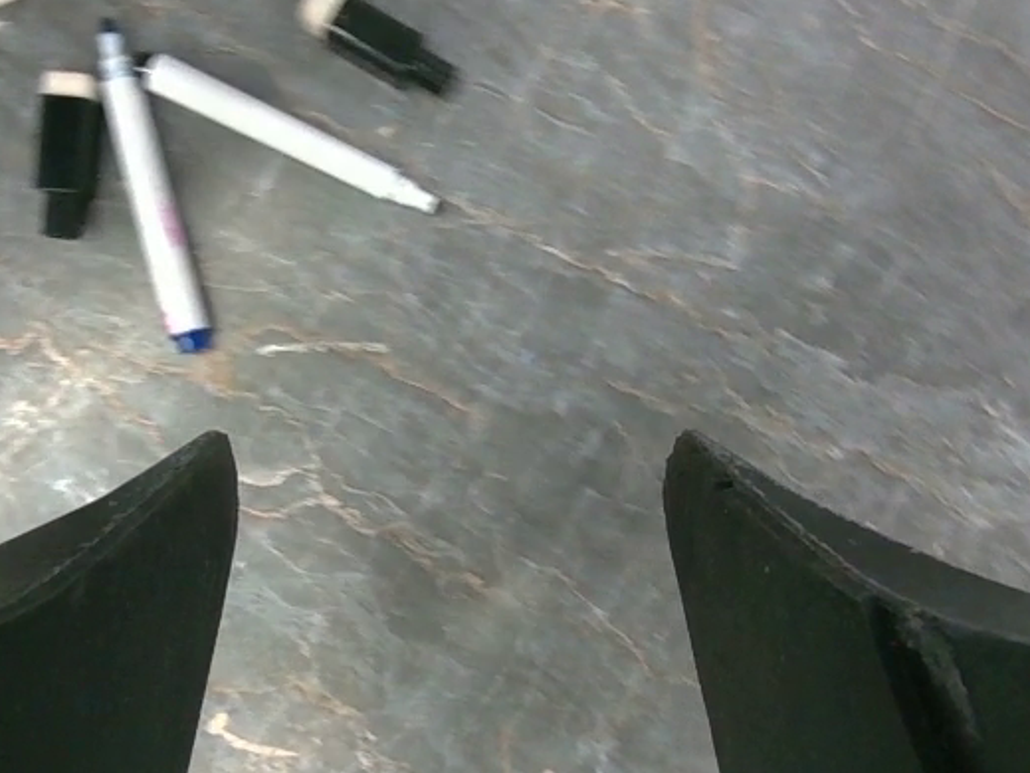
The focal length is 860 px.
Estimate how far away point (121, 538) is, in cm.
9.6
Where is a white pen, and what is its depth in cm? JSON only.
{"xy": [135, 141], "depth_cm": 21.2}
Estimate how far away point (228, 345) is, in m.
0.22
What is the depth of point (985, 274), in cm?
23.4
